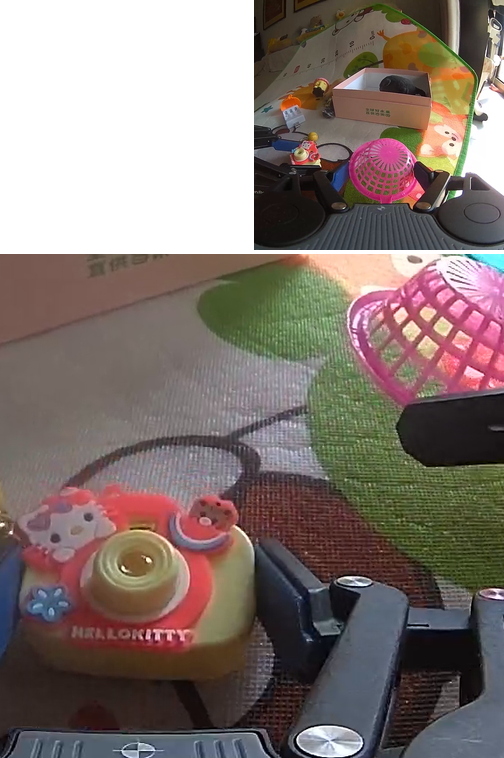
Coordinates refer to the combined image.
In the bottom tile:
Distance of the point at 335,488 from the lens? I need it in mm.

206 mm

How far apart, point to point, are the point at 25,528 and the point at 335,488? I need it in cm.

10.1 cm

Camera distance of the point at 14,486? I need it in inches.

7.6 in

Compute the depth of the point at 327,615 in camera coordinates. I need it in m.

0.110 m

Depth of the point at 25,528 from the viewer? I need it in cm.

14.1 cm

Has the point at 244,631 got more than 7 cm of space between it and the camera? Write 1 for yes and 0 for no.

1

